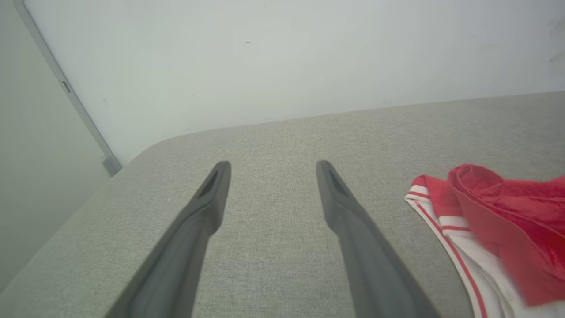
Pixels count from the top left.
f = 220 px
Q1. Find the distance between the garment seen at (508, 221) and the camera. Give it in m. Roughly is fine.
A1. 0.14 metres

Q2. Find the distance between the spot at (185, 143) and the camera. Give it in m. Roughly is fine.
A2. 0.48 metres

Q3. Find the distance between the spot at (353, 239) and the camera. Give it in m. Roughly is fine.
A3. 0.07 metres

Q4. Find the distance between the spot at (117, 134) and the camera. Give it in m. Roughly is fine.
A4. 0.78 metres

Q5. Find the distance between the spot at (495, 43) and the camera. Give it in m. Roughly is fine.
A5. 0.55 metres

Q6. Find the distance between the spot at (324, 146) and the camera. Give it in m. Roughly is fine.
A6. 0.35 metres

